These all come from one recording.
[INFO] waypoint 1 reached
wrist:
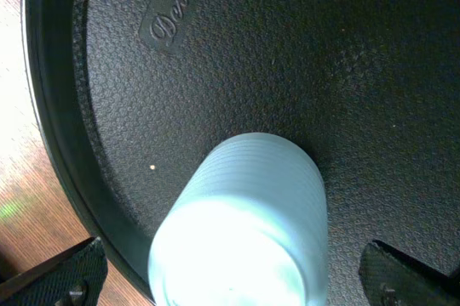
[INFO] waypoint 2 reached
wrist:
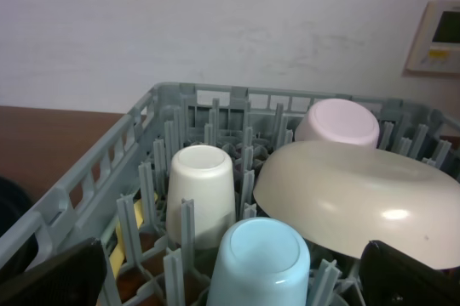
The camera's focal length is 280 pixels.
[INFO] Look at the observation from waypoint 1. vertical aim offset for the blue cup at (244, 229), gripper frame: 1.9 cm up
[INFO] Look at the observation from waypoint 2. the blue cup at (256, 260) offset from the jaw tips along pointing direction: 5.2 cm
